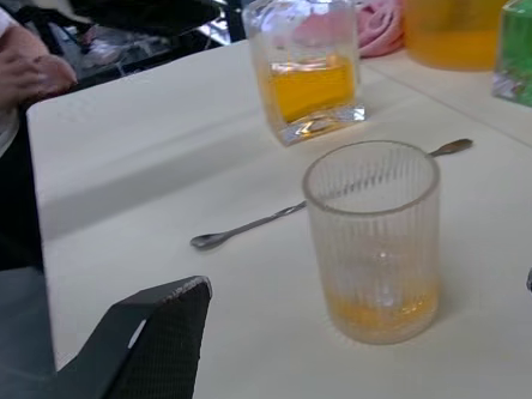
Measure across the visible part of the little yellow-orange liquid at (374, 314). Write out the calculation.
Real size ≈ 5.7 cm
Opposite edges: (332, 317), (434, 312)
Size in pixels = √((434 − 332)² + (317 − 312)²) = 102 px
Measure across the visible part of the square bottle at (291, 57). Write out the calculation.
Real size ≈ 9.5 cm
Opposite edges: (254, 66), (357, 43)
Size in pixels = √((357 − 254)² + (66 − 43)²) = 106 px
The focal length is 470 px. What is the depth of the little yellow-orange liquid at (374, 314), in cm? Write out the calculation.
Distance = focal length × real size ÷ size in pixels = 470 × 5.7 ÷ 102 = 26.3 cm
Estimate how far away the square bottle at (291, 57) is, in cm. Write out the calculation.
Distance = focal length × real size ÷ size in pixels = 470 × 9.5 ÷ 106 = 42.1 cm
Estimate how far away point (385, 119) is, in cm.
46.9
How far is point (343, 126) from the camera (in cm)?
46.7
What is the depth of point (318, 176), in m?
0.243
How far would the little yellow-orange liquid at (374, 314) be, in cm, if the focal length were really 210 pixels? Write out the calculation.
Distance = focal length × real size ÷ size in pixels = 210 × 5.7 ÷ 102 = 11.7 cm
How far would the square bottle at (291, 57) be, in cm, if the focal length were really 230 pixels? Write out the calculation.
Distance = focal length × real size ÷ size in pixels = 230 × 9.5 ÷ 106 = 20.6 cm
